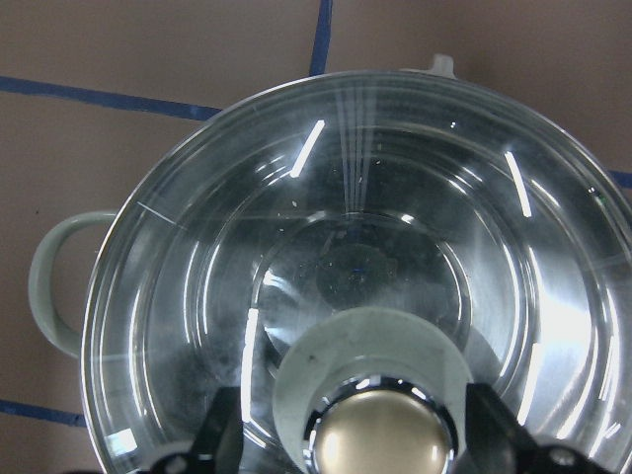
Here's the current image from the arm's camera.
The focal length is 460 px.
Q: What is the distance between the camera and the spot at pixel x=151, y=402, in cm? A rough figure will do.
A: About 21 centimetres
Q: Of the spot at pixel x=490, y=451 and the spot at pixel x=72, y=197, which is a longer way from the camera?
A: The spot at pixel x=72, y=197
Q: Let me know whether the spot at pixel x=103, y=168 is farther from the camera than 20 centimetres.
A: Yes
